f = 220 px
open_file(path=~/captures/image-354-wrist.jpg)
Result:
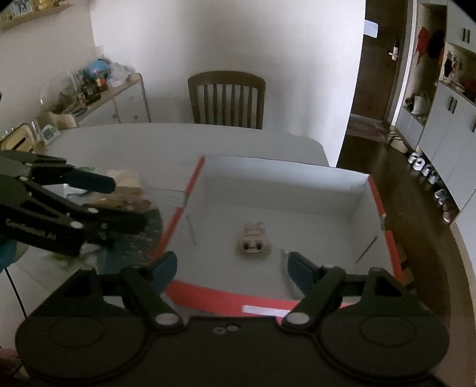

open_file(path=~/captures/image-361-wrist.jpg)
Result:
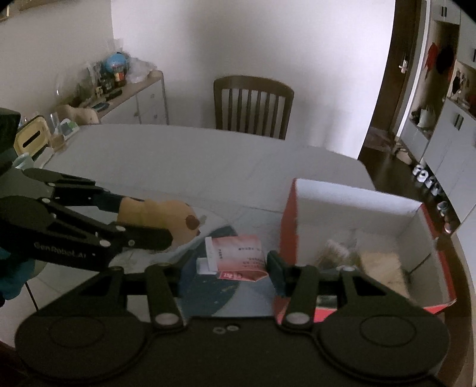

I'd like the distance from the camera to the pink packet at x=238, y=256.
~12.8 cm
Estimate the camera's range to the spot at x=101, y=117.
~67.5 cm
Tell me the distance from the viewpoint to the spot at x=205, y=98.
~108.6 cm
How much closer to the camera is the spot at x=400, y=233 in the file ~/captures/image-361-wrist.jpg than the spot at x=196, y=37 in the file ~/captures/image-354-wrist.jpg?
50.9 cm
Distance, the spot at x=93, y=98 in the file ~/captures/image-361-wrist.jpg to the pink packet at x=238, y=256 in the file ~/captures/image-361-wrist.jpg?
~106.0 cm
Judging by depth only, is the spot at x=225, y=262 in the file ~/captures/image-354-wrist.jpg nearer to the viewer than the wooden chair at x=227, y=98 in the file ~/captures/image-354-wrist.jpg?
yes
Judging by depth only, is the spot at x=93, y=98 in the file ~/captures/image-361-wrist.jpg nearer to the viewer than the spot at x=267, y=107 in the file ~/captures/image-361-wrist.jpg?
yes
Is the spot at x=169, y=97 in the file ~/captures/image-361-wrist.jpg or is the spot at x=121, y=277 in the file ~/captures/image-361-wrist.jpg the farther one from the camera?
the spot at x=169, y=97 in the file ~/captures/image-361-wrist.jpg
